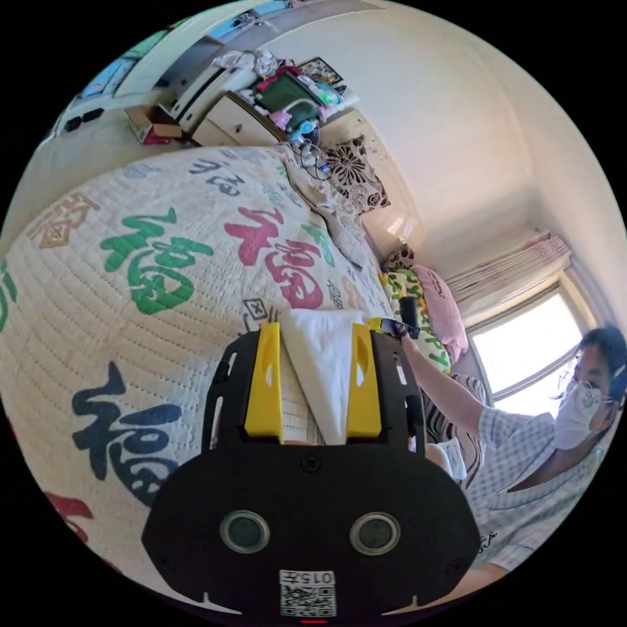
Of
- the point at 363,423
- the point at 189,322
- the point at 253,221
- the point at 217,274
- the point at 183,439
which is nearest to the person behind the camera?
the point at 363,423

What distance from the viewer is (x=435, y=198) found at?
4.939 feet

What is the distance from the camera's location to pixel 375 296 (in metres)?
0.884

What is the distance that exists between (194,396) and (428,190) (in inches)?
92.55

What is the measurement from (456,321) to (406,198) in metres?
1.323

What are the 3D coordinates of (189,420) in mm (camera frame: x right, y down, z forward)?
(-98, 78, 107)

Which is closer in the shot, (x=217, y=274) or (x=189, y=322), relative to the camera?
(x=189, y=322)

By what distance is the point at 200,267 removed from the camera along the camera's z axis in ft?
0.568

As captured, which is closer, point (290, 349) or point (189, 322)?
point (189, 322)

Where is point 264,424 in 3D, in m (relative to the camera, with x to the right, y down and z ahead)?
(-0.020, 0.040, 0.062)

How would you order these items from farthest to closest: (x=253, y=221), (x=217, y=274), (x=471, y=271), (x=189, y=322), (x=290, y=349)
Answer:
(x=471, y=271) > (x=253, y=221) > (x=290, y=349) > (x=217, y=274) > (x=189, y=322)

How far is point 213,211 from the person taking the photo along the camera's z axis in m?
0.217

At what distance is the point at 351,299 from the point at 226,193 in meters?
0.429

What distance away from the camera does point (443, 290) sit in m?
1.428

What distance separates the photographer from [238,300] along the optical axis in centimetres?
19.9

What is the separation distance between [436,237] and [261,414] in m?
2.556

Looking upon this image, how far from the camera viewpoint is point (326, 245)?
533mm

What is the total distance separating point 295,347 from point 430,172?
222.7 cm

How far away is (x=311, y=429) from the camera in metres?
0.197

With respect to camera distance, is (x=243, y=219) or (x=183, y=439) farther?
(x=243, y=219)

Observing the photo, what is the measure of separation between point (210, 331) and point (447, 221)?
2546 millimetres

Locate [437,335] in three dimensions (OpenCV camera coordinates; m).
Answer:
(0.964, 0.133, 1.276)

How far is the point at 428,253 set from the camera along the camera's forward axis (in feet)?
6.607
